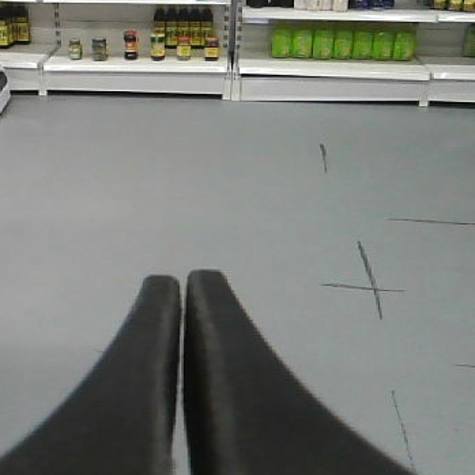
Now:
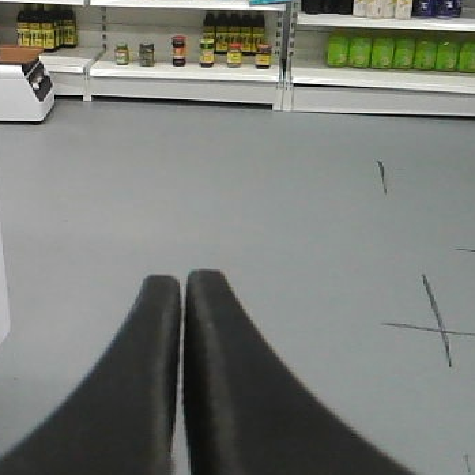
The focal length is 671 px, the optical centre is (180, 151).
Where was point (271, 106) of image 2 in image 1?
[221, 96]
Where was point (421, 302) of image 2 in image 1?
[355, 265]
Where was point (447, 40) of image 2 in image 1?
[382, 30]
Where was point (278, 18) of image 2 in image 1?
[224, 12]
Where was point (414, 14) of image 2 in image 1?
[350, 6]
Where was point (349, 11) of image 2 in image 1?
[290, 4]
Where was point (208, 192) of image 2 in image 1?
[161, 176]
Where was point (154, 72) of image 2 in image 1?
[107, 66]
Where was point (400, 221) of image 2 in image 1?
[339, 196]
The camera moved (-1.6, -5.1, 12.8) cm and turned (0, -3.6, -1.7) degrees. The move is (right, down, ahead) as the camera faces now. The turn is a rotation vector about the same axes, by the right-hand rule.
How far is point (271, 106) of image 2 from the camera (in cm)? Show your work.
Match in image 1: (221, 96)
Lens distortion: small
Without the rotation = (221, 96) rotated by (0, 3.6, 1.7) degrees = (265, 98)
Disparity in y = 98 - 106 = -8 px, too small to triangulate
Depth ≈ 317.5 cm
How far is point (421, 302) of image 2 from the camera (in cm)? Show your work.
Match in image 1: (355, 265)
Lens distortion: small
Without the rotation = (355, 265) rotated by (0, 3.6, 1.7) degrees = (397, 273)
Disparity in y = 273 - 302 = -29 px
Pixels from centre = 273 - 151 = 122 px
Depth = (focal length * move down - pixels from centre * move ahead) / disparity = (671 * (-5.1) - 122 * 12.8) / (-29) = (-3422.1 - 1561.6) / (-29) = -4983.7 / (-29) = 171.9 cm
